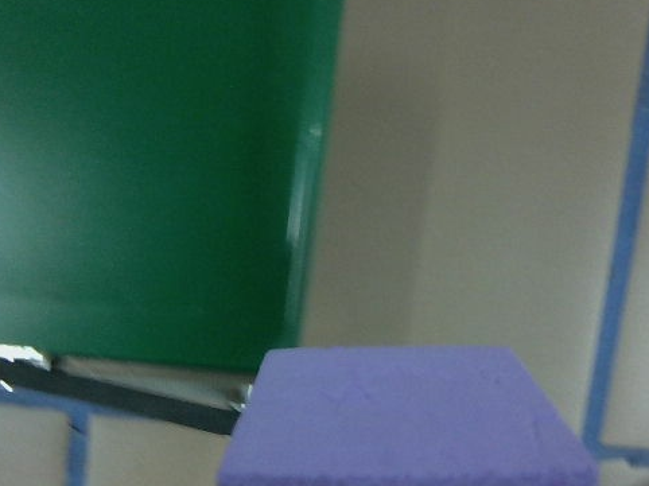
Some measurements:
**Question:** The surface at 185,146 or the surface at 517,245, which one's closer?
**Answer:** The surface at 185,146.

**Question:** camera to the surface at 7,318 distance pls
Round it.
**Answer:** 9 inches.

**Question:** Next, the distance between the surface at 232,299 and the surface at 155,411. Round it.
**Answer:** 4 inches.

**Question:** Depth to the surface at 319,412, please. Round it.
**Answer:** 5 inches.

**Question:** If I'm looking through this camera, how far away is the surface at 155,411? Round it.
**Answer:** 11 inches.

